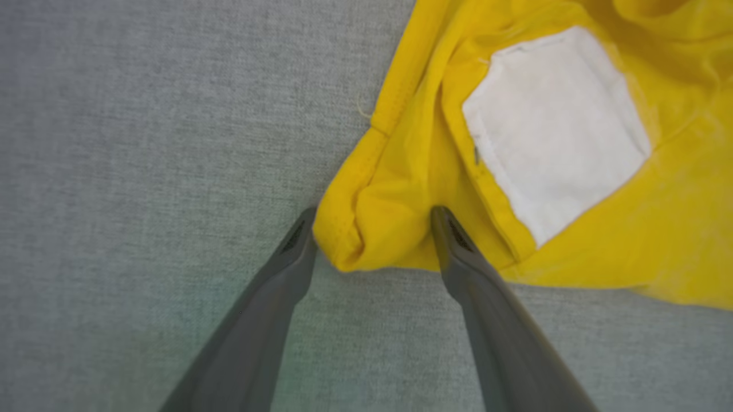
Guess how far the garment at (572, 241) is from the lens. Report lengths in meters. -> 0.091 meters
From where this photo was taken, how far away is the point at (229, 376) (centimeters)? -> 5.3 centimeters
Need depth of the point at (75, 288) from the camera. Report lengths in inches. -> 3.5 inches
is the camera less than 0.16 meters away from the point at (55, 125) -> yes
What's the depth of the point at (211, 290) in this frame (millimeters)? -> 92 millimeters
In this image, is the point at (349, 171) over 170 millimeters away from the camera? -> no
